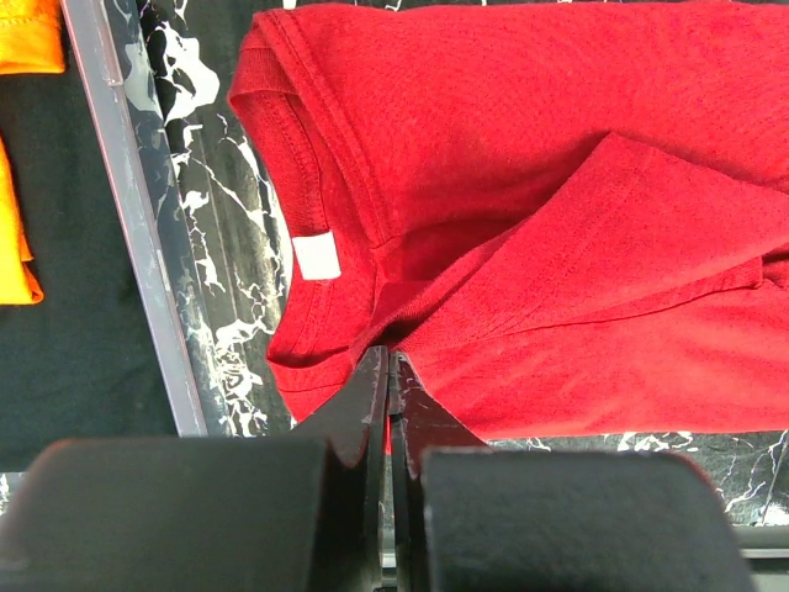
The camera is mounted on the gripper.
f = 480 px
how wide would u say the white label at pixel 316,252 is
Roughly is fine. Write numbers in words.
two centimetres

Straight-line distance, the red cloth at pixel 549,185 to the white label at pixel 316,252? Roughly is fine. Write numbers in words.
twelve centimetres

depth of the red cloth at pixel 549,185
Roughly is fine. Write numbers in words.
twenty-four centimetres

